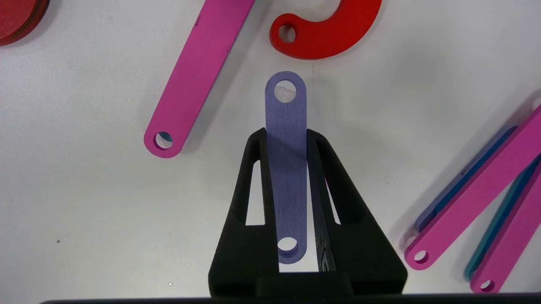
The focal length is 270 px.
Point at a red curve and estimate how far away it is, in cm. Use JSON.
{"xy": [327, 35], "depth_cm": 13.8}
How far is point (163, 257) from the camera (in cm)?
16.6
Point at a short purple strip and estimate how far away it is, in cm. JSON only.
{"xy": [285, 169], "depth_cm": 12.7}
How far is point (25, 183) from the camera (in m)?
0.149
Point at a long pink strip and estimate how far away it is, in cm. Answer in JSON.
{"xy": [198, 71], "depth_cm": 13.4}
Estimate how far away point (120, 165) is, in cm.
15.1
